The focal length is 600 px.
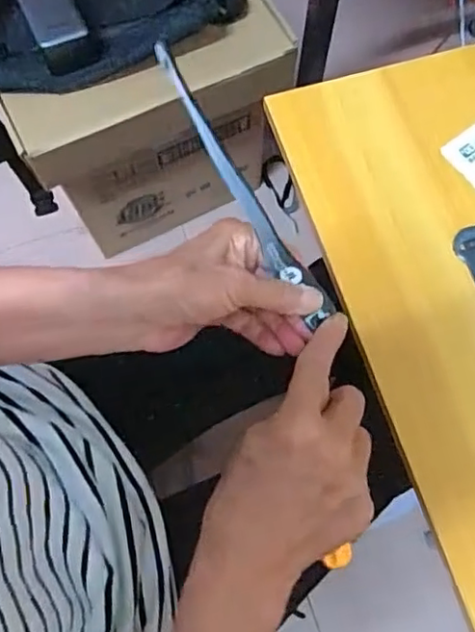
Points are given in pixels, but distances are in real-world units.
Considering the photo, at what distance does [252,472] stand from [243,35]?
1.719 feet

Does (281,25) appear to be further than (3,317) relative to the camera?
Yes

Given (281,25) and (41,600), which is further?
(281,25)

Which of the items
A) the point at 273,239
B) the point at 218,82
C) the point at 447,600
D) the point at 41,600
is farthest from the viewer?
the point at 447,600

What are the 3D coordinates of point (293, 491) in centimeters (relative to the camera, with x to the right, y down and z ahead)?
(2.9, 8.4, 30.9)

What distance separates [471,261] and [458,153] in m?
0.09

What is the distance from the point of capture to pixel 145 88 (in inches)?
24.76

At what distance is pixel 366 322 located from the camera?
0.43 meters

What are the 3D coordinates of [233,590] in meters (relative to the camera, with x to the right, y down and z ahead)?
(0.000, 0.131, 0.315)

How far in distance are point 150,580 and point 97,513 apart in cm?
6.6

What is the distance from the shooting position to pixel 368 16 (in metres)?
1.18

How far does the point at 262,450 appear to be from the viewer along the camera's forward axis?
30.9 centimetres

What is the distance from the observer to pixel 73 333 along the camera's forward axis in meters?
0.34

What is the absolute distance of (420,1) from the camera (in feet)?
3.66

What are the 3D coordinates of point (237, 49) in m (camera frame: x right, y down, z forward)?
(0.000, -0.303, 0.645)

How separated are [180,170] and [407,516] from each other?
0.57m

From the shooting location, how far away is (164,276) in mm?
323

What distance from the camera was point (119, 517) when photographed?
15.89 inches

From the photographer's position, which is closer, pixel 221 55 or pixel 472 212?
pixel 472 212

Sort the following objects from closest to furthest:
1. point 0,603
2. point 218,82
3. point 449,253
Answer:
point 0,603 < point 449,253 < point 218,82

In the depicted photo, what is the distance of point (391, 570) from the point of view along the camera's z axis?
84.2cm

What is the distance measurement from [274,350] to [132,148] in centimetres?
41.2

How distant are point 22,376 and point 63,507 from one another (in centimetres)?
11.5
